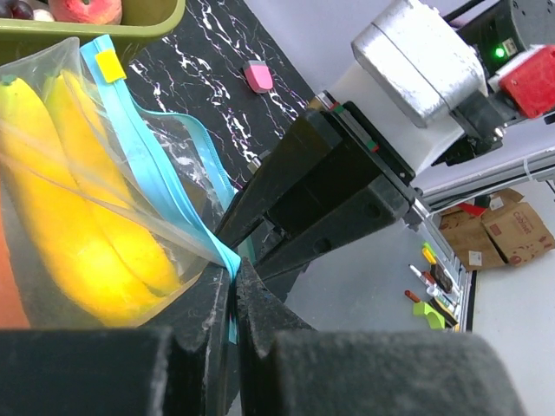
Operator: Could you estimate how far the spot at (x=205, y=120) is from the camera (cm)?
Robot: 54.6 cm
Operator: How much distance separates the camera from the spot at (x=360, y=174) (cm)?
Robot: 18.5 cm
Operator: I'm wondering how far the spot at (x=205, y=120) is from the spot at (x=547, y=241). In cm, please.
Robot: 264.8 cm
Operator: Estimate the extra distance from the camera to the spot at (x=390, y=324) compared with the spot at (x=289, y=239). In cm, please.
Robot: 51.4 cm
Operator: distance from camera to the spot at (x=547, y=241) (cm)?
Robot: 248.8 cm
